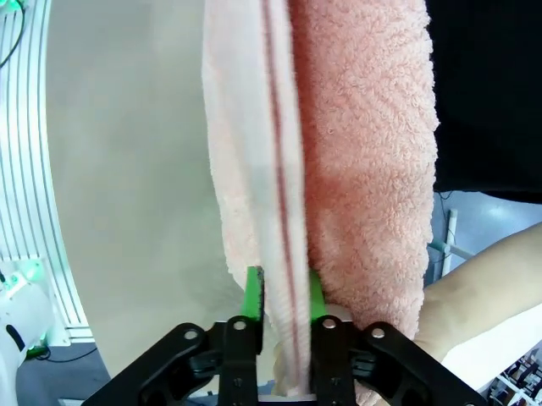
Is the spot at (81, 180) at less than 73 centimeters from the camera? Yes
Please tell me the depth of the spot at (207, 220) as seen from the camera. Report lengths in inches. Around 19.5 inches.
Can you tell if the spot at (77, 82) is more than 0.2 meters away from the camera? Yes
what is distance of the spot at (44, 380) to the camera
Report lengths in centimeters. About 139.6 centimeters.
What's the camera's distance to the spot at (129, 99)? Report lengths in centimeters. Its depth is about 42.2 centimeters.
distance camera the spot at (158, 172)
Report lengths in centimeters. It's about 45.9 centimeters away.
